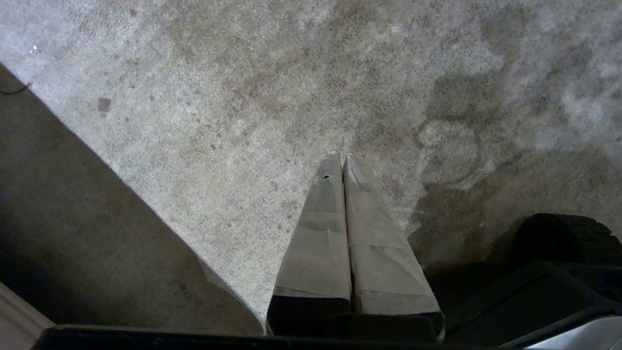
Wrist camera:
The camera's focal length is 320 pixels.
Need depth of pixel x=241, y=282 from the camera. Give it in cm.
about 55.3 cm
Tell me how far it is between pixel x=276, y=151 and pixel x=502, y=130. Give it in cm.
about 33.1 cm
Pixel x=598, y=46 and pixel x=286, y=82: distance in cm?
about 41.5 cm
